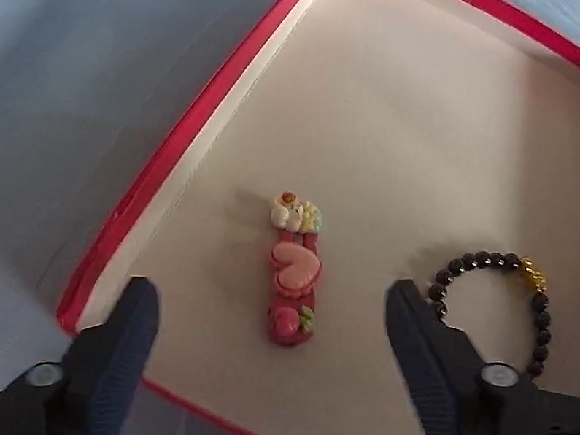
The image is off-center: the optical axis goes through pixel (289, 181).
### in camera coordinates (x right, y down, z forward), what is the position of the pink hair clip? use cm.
(0.8, 3.0, 15.7)

